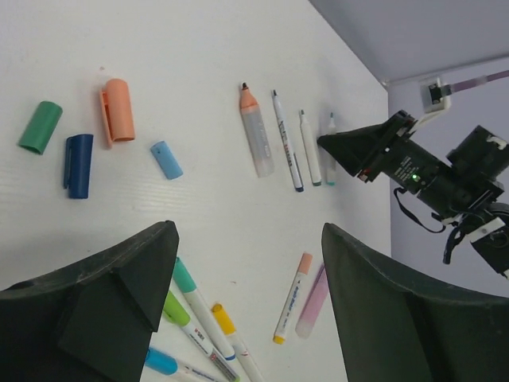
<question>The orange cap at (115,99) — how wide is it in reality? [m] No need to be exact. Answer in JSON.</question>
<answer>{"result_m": 0.02}</answer>
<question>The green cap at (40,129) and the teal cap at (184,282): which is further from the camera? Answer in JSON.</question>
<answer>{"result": "teal cap"}</answer>
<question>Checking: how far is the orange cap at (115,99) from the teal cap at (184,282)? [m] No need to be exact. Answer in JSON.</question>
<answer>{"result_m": 0.15}</answer>
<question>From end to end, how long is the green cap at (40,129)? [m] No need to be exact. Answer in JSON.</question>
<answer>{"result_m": 0.03}</answer>
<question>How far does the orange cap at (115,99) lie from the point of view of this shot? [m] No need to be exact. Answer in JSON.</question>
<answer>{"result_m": 0.20}</answer>
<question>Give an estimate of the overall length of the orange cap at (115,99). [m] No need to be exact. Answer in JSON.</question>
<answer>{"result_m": 0.04}</answer>
